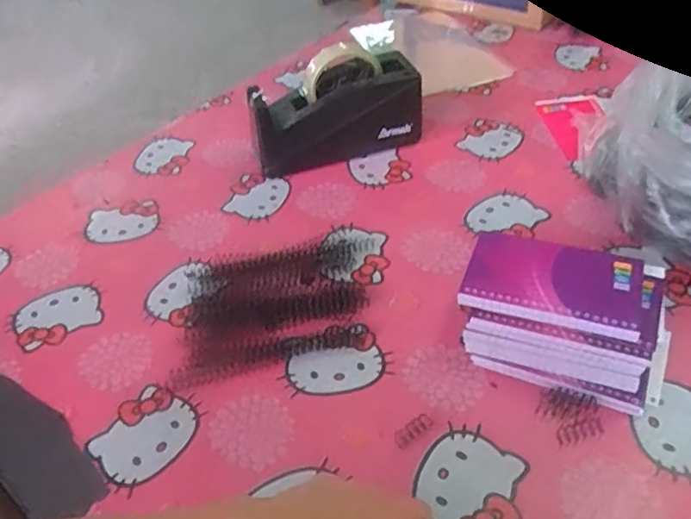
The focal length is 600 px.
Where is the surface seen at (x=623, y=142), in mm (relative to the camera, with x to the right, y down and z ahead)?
(279, -117, 600)

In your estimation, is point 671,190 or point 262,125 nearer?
point 671,190

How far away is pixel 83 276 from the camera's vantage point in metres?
0.618

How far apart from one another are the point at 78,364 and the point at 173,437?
0.417ft

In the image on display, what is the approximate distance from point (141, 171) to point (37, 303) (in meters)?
0.233

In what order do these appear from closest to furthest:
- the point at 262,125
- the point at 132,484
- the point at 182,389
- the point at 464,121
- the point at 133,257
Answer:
the point at 132,484 < the point at 182,389 < the point at 133,257 < the point at 262,125 < the point at 464,121

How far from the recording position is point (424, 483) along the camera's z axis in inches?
16.82

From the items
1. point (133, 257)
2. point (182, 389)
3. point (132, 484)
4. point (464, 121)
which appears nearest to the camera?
point (132, 484)

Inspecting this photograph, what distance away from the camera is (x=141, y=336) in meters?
0.554

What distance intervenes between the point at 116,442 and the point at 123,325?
12.5cm

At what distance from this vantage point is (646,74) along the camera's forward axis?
0.612 m

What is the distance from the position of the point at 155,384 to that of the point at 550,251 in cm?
34.9

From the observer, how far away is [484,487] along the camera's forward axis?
42.3 cm

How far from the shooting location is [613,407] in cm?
45.7

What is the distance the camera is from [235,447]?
0.462m

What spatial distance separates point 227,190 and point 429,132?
267mm

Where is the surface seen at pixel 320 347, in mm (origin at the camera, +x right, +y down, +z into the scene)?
(-21, 77, 521)

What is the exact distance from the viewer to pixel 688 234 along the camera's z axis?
0.533 m

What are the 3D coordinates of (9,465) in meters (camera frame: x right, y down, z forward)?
(-0.259, 0.159, 0.461)

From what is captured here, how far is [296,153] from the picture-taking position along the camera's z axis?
2.356 ft

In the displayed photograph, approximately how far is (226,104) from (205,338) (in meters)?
0.459

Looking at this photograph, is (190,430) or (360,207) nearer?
(190,430)
